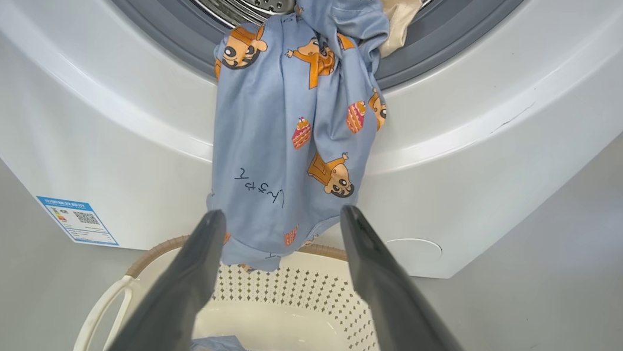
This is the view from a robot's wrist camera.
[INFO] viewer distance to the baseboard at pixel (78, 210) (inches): Baseboard not visible
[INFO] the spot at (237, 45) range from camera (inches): 7.9
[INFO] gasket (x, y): (463, 16)
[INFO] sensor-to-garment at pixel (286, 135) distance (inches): 8.4
